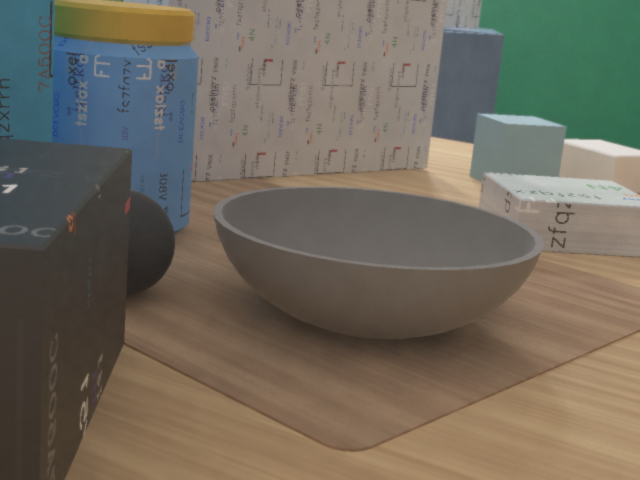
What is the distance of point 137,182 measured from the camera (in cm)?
42.1

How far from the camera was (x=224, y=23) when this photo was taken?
56.2 centimetres

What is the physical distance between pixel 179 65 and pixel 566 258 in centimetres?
21.1

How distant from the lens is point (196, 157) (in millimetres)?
573

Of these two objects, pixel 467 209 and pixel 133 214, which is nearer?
pixel 133 214

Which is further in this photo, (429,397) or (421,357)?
(421,357)

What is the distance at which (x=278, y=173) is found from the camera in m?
0.61

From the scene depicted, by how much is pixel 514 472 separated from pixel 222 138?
1.184 feet

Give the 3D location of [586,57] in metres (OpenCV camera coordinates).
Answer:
(1.049, -0.718, 3.860)

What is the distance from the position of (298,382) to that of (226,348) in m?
0.03

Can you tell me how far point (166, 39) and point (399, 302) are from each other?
0.567ft

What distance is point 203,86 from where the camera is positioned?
1.850ft

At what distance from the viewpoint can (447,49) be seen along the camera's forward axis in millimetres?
2093

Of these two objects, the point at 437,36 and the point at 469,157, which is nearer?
the point at 437,36

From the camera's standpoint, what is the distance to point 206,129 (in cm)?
57.3

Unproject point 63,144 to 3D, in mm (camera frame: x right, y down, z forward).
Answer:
(-79, -29, 301)

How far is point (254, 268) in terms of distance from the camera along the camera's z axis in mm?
328
